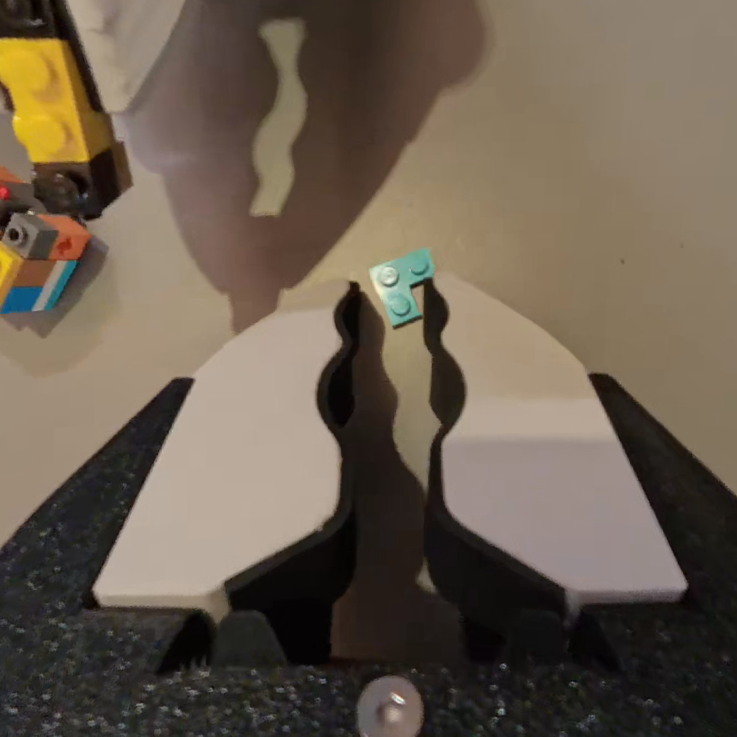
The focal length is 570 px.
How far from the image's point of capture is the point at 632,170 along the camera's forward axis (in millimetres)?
141

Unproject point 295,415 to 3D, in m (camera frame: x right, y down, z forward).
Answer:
(-0.011, 0.007, 0.088)

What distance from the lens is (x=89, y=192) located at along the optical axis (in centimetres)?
8.6

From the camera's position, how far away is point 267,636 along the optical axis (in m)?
0.062

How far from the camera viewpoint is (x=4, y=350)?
0.518 ft

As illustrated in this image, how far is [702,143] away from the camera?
139 millimetres

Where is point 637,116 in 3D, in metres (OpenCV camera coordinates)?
(0.071, -0.066, 0.141)

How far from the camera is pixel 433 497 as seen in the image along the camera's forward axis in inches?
3.01

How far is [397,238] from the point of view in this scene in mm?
147

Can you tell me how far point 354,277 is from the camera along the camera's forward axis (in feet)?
0.486

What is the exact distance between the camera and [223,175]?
0.154 meters

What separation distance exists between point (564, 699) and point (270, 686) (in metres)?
0.026

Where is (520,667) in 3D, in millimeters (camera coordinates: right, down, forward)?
(15, 28, 56)
